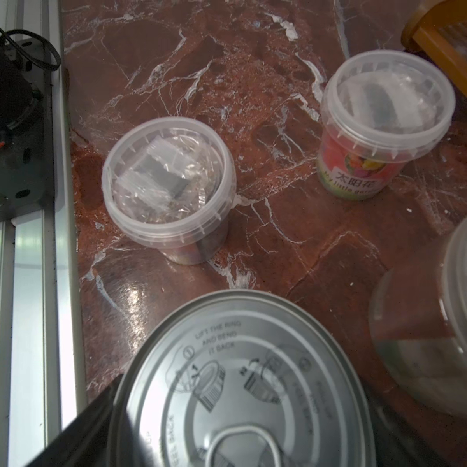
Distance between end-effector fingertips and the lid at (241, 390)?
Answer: Around 1.9 centimeters.
